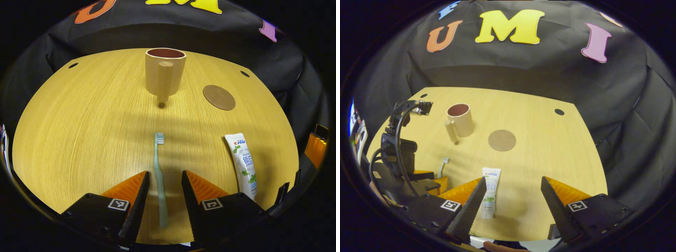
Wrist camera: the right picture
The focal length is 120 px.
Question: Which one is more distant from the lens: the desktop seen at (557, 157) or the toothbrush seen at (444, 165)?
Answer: The desktop.

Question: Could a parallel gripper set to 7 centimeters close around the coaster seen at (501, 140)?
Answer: No.

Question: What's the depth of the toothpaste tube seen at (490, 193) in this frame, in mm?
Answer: About 242 millimeters.

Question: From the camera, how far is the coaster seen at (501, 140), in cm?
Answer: About 37.8 centimeters.

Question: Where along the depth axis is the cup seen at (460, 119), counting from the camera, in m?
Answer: About 0.304 meters.

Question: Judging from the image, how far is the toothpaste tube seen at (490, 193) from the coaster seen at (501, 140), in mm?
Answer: About 195 millimeters.

